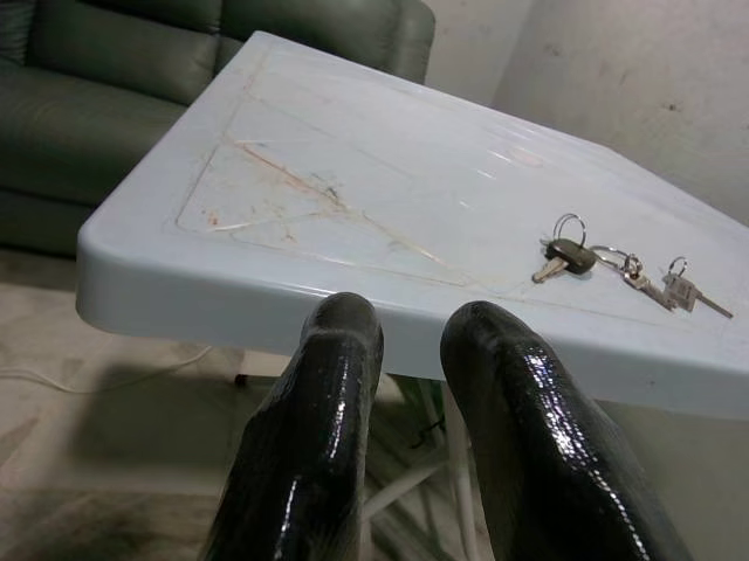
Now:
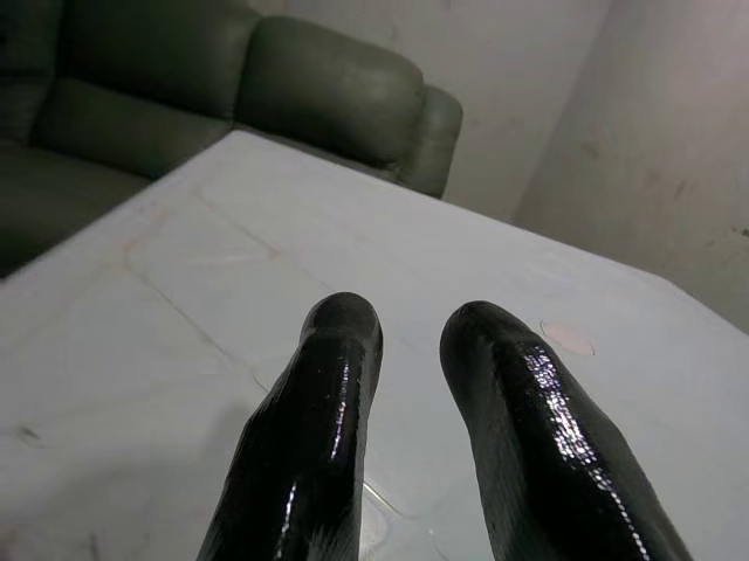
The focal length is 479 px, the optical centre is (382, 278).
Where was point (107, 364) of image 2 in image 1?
[271, 130]
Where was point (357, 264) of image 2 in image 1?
[378, 113]
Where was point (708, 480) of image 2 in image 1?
[608, 217]
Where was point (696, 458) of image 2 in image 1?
[604, 211]
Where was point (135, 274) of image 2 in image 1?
[254, 100]
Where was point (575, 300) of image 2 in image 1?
[533, 148]
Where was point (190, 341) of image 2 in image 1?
[304, 129]
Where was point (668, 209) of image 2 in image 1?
[614, 96]
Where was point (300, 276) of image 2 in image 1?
[346, 113]
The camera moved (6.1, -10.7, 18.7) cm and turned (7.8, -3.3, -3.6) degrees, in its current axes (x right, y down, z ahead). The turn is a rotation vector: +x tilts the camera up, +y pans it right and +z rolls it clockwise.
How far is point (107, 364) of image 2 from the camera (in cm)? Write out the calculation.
In image 1: (271, 130)
Lens distortion: small
Corrected for the turn = (271, 130) rotated by (-7.8, 3.3, 3.6) degrees = (310, 195)
Parallax in x = 310 - 107 = 203 px
Pixels from centre = 310 - 382 = -72 px
Depth = (focal length * move right - pixels from centre * move ahead) / parallax = (479 * 6.1 - (-72) * 18.7) / 203 = (2921.9 - (-1346.4)) / 203 = 4268.3 / 203 = 21.0 cm
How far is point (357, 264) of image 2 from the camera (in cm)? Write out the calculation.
In image 1: (378, 113)
Lens distortion: small
Corrected for the turn = (378, 113) rotated by (-7.8, 3.3, 3.6) degrees = (413, 184)
Parallax in y = 184 - 264 = -80 px
Pixels from centre = 184 - 278 = -94 px
Depth = (focal length * move down - pixels from centre * move ahead) / parallax = (479 * (-10.7) - (-94) * 18.7) / (-80) = (-5125.3 - (-1757.8)) / (-80) = -3367.5 / (-80) = 42.1 cm
